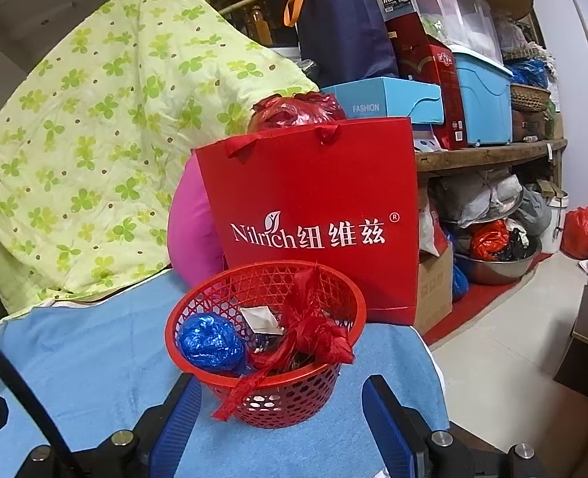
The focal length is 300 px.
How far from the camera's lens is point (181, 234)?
667mm

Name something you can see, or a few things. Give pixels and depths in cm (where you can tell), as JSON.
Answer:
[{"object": "basket", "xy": [268, 392]}, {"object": "blue wad", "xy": [209, 343], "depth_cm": 27.5}]

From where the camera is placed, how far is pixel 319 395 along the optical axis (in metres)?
0.306

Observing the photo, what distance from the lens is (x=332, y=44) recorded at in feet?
2.190

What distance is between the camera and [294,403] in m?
0.286

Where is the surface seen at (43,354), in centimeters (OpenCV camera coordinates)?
(-67.0, 27.4, 54.8)

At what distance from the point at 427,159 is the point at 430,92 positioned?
18.8cm

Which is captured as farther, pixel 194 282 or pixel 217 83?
pixel 217 83

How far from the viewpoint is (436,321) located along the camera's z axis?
3.359 ft

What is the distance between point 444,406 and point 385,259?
9.69 inches

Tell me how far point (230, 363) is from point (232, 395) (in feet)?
0.191

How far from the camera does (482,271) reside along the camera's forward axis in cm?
109.4

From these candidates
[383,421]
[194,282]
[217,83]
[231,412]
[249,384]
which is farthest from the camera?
[217,83]

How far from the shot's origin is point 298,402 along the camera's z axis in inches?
11.32

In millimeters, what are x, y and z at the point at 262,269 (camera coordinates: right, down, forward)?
(-47, 45, 445)

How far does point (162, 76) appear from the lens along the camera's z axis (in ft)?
2.708

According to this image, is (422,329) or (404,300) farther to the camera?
(422,329)

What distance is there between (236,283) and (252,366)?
0.167 metres
